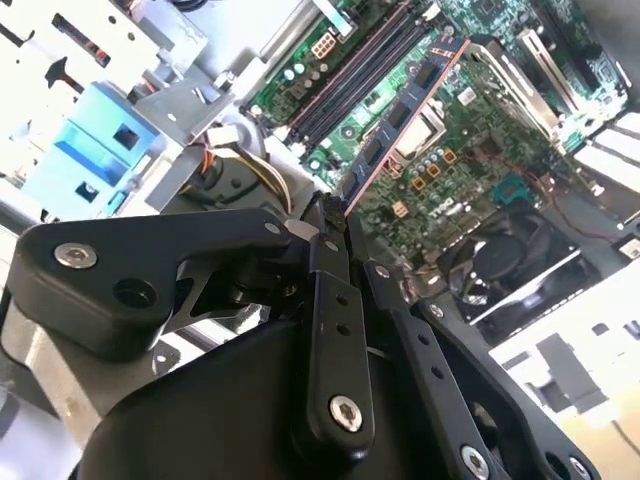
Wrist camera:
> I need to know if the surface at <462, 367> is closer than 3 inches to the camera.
no
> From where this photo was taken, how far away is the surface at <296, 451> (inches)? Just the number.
2.4
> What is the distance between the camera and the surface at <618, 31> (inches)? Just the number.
11.6
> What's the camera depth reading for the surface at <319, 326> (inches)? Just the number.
3.1
